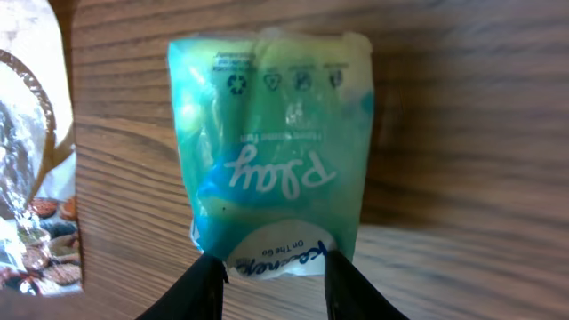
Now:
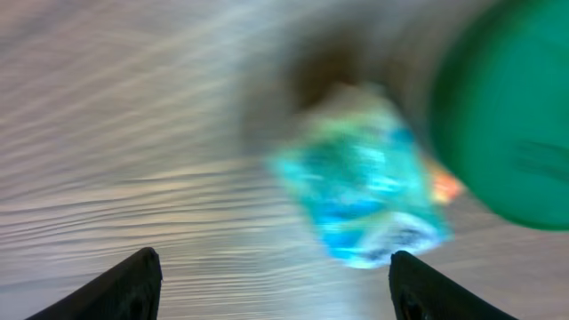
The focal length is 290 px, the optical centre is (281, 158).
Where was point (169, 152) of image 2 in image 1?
out of view
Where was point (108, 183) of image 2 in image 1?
out of view
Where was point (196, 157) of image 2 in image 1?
out of view
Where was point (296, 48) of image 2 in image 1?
out of view
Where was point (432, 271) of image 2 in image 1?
on the gripper
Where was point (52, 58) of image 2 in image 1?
out of view
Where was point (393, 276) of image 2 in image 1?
on the gripper
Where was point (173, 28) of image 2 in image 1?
out of view
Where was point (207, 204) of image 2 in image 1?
out of view
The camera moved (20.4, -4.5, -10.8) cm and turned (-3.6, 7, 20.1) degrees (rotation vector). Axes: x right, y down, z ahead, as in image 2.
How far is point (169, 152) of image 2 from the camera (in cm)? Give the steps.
Same point in image 1: out of view, so can't triangulate
Depth ≈ 18.2 cm
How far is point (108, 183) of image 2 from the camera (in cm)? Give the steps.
Same point in image 1: out of view, so can't triangulate
Depth ≈ 19.7 cm
